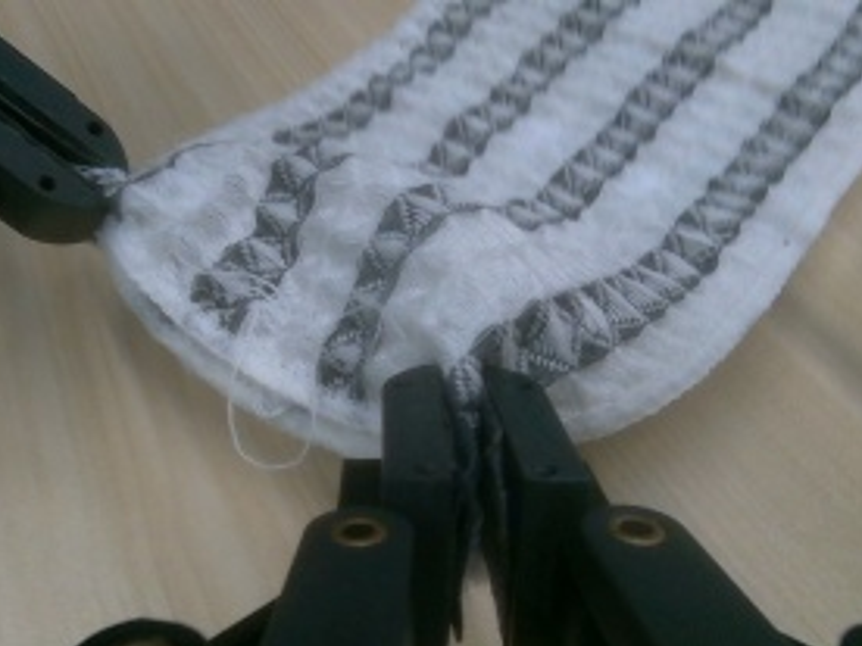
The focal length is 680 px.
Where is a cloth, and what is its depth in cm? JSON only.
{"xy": [532, 201], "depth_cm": 16.4}
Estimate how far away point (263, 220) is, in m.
0.15
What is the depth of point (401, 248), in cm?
13.5
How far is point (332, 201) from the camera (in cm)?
15.4
